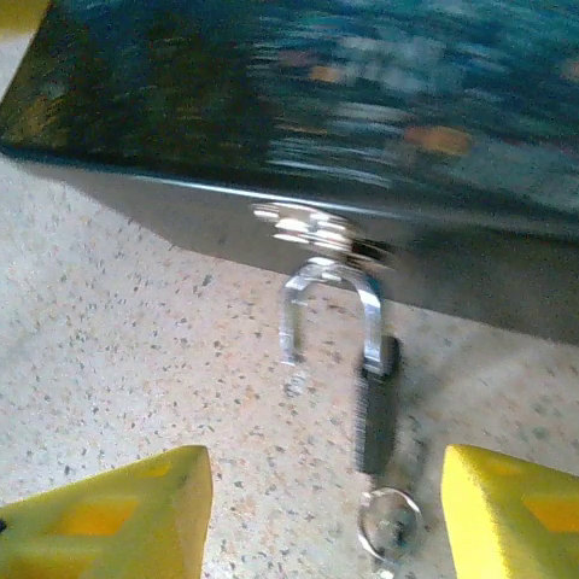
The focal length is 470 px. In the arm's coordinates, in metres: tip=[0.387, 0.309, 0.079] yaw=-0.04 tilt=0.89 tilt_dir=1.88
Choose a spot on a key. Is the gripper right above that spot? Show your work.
Key: pixel (390, 521)
Spot straight below the gripper: (387, 470)
Gap right in the image ≈ -0.006 m
Gap up in the image ≈ -0.015 m
Image right, in the arm's axes = (cos(yaw), sin(yaw)) = (cos(-0.04), sin(-0.04)) = (0.999, -0.040)
Image up, in the arm's axes = (-sin(yaw), cos(yaw)) = (0.040, 0.999)
Move = gap right × image right + gap up × image up = -0.006 × (0.999, -0.040) + (-0.015) × (0.040, 0.999) = (-0.007, -0.015) m
Goal = tip + move = (0.387, 0.309) + (-0.007, -0.015) = (0.380, 0.294) m
Distance to move = √((-0.007)² + (-0.015)²) = 0.017 m
Lined up (within 0.02 m)? 0.017 < 0.02, so yes
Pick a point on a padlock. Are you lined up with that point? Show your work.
Padlock: pixel (374, 416)
Spot straight below the gripper: (387, 470)
Gap right in the image ≈ 0.000 m
Gap up in the image ≈ 0.013 m
Image right, in the arm's axes = (cos(yaw), sin(yaw)) = (cos(-0.04), sin(-0.04)) = (0.999, -0.040)
Image up, in the arm's axes = (-sin(yaw), cos(yaw)) = (0.040, 0.999)
Move = gap right × image right + gap up × image up = 0.000 × (0.999, -0.040) + 0.013 × (0.040, 0.999) = (0.001, 0.013) m
Goal = tip + move = (0.387, 0.309) + (0.001, 0.013) = (0.388, 0.322) m
Distance to move = √(0.001² + 0.013²) = 0.013 m
Lined up (within 0.02 m)? 0.013 < 0.02, so yes
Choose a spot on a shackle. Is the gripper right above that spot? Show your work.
Shackle: pixel (375, 323)
Spot straight below the gripper: (387, 470)
Gap right in the image ≈ 0.007 m (measured parallel to the ground, though from here the point appears left of the landing spot)
Gap up in the image ≈ 0.033 m
Image right, in the arm's axes = (cos(yaw), sin(yaw)) = (cos(-0.04), sin(-0.04)) = (0.999, -0.040)
Image up, in the arm's axes = (-sin(yaw), cos(yaw)) = (0.040, 0.999)
Move = gap right × image right + gap up × image up = 0.007 × (0.999, -0.040) + 0.033 × (0.040, 0.999) = (0.008, 0.033) m
Goal = tip + move = (0.387, 0.309) + (0.008, 0.033) = (0.395, 0.342) m
Distance to move = √(0.008² + 0.033²) = 0.034 m
Lined up (within 0.02 m)? 0.034 ≥ 0.02, so no
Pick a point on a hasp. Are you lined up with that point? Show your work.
Hasp: pixel (311, 227)
Spot straight below the gripper: (387, 470)
Gap right in the image ≈ 0.002 m
Gap up in the image ≈ 0.047 m
Image right, in the arm's axes = (cos(yaw), sin(yaw)) = (cos(-0.04), sin(-0.04)) = (0.999, -0.040)
Image up, in the arm's axes = (-sin(yaw), cos(yaw)) = (0.040, 0.999)
Move = gap right × image right + gap up × image up = 0.002 × (0.999, -0.040) + 0.047 × (0.040, 0.999) = (0.004, 0.047) m
Goal = tip + move = (0.387, 0.309) + (0.004, 0.047) = (0.391, 0.356) m
Distance to move = √(0.004² + 0.047²) = 0.047 m
Lined up (within 0.02 m)? 0.047 ≥ 0.02, so no
